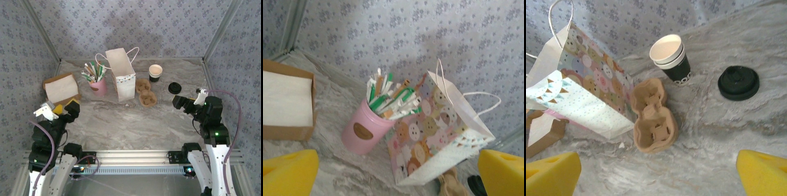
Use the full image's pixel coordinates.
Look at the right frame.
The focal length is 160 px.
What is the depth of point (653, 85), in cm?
47.7
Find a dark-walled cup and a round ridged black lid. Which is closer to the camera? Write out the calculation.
Dark-walled cup: at (679, 71), depth ~ 41.6 cm
Round ridged black lid: at (738, 83), depth ~ 35.8 cm
Compare the depths: 35.8 < 41.6
Answer: round ridged black lid
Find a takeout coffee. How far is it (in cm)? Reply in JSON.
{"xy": [665, 45], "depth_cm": 42.6}
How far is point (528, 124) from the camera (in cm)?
76.4
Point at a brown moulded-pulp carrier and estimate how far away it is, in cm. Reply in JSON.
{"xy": [653, 116], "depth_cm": 40.5}
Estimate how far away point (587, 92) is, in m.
0.34
